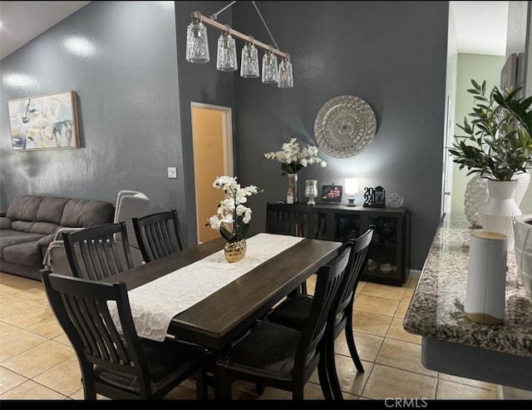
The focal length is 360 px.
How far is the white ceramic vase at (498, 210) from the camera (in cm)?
137.2
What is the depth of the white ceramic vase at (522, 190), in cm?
145.1
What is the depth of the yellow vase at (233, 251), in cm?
210.2
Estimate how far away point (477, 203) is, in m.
1.847
